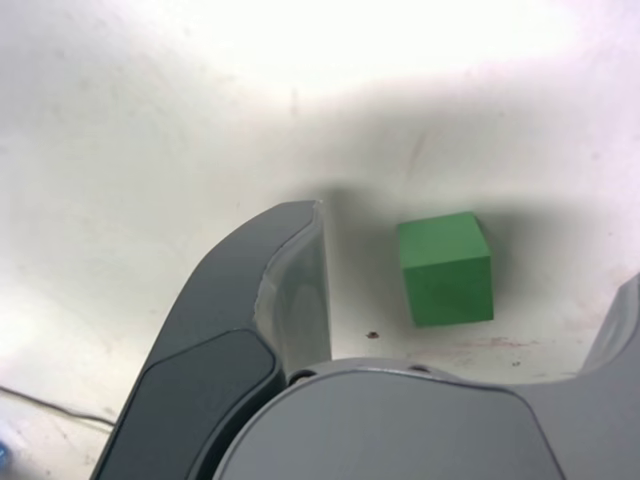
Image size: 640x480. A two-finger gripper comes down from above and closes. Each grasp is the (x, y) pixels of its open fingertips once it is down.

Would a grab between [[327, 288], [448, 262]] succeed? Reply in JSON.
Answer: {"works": false, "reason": "finger_hits_object"}

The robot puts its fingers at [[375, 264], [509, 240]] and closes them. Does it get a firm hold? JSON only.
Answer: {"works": true}

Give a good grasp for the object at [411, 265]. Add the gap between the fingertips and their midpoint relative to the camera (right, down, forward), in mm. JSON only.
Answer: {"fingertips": [[383, 266], [502, 248]], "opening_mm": 61, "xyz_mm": [65, 9, 203]}

